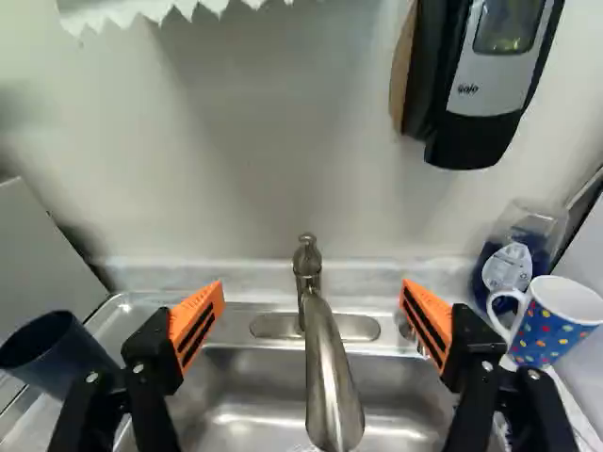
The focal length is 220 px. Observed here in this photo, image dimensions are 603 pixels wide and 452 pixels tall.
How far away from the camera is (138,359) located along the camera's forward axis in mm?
102

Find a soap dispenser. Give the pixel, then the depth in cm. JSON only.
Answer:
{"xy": [490, 79], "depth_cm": 21.9}

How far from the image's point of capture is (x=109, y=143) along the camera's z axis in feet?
1.271

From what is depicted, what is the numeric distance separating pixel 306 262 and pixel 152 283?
0.433 meters

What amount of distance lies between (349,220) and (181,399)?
49.2 centimetres

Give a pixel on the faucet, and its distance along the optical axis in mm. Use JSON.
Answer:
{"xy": [330, 378], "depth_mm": 193}

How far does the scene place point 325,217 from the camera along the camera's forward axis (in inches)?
17.11

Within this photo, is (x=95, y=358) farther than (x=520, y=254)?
No

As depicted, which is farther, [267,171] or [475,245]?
[475,245]

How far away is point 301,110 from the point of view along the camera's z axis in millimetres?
335

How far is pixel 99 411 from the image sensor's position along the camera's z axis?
96 mm

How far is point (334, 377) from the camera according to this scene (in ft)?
0.635

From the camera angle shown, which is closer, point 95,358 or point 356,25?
point 356,25

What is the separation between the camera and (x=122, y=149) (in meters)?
0.391

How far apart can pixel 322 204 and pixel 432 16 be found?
0.915ft

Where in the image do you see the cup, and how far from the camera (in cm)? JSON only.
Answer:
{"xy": [58, 352], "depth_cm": 26.7}

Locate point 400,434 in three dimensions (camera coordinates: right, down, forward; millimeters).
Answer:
(183, 404, 446)

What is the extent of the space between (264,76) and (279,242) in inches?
11.43

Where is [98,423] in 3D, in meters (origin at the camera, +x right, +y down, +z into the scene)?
(-0.091, 0.081, 0.092)

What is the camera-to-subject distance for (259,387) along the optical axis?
0.487 meters
